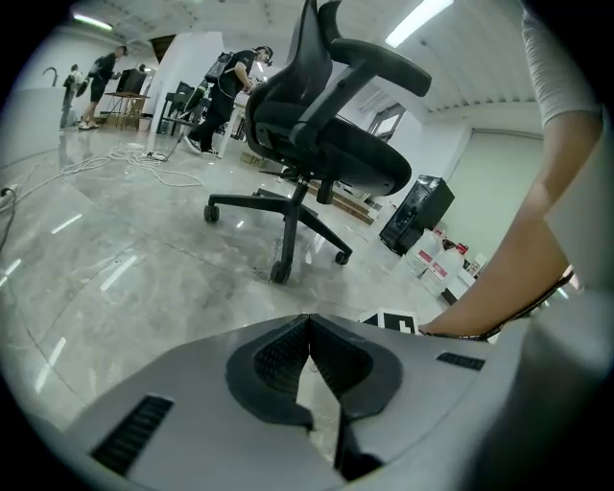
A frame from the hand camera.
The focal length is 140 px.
- what depth is the spot at (407,151) at
[meters] Number only.
= 2.65
- Estimate depth: the spot at (390,213). [meters] Number only.
= 2.02
- Give me the difference in range between the spot at (237,157) and the spot at (350,225), the first being farther. [meters] Number only.
= 0.61
- What's the camera's distance to the spot at (404,147), in meters? Number only.
= 2.79
- I'm checking: the spot at (260,241) further than 0.3 meters from the camera?
= yes
- How far is the spot at (350,225) to the spot at (390,213), in meters? Number only.
= 0.86
